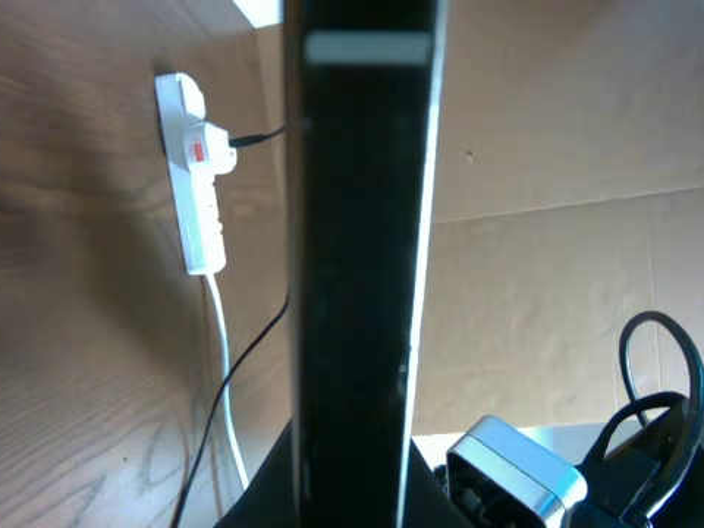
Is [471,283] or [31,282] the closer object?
[31,282]

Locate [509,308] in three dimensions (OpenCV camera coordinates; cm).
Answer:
(30.5, 8.7, 92.5)

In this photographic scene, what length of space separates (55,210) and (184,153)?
0.628ft

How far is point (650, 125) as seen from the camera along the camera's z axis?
843 mm

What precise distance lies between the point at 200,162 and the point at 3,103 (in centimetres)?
20.8

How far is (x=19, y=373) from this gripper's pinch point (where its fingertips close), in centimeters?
26.1

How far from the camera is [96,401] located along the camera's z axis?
33.4cm

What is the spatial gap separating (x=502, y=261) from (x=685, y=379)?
401mm

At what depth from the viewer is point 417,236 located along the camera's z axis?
4.8cm

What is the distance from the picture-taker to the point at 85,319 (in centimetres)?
33.5

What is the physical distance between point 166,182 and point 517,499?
1.452 ft

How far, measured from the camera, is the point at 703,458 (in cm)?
19.9

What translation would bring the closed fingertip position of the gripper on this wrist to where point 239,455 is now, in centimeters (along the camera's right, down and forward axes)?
(-13.5, 20.0, 48.4)

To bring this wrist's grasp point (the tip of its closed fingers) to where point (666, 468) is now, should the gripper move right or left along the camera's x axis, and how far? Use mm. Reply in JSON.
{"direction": "right", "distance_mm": 135}

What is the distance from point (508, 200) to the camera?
89.7cm

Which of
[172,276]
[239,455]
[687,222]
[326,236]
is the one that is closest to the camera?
[326,236]

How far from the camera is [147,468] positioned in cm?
38.7

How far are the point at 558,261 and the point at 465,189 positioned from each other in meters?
0.220

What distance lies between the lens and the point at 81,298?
334 mm

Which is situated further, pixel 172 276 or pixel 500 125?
pixel 500 125

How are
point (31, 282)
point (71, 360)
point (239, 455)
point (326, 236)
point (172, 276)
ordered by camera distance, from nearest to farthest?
point (326, 236)
point (31, 282)
point (71, 360)
point (172, 276)
point (239, 455)

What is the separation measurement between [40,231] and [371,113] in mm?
328

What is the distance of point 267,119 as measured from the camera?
0.946 metres

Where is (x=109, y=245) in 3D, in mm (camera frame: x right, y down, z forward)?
(-193, -15, 374)

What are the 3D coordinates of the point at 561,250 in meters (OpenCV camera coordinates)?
(0.391, -0.026, 0.895)

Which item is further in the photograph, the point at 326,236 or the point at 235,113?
the point at 235,113

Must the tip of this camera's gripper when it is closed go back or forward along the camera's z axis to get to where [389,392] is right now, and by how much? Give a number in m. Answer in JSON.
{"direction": "back", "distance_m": 0.041}
